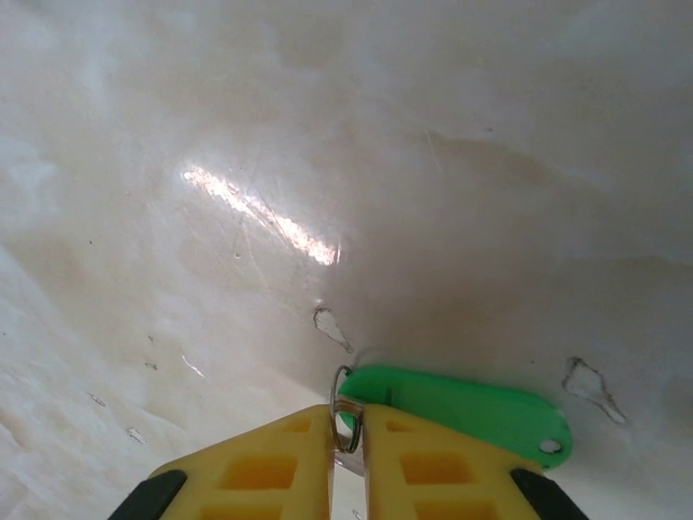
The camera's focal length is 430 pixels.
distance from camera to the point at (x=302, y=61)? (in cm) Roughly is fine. From the lens, the point at (x=302, y=61) is about 7 cm away.
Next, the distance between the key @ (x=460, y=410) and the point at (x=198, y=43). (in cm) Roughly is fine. The vector from the key @ (x=460, y=410) to the point at (x=198, y=43) has a length of 9 cm.
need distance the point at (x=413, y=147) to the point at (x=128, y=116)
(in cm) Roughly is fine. The Euclidean distance from the point at (x=413, y=147) to the point at (x=128, y=116) measures 6 cm.
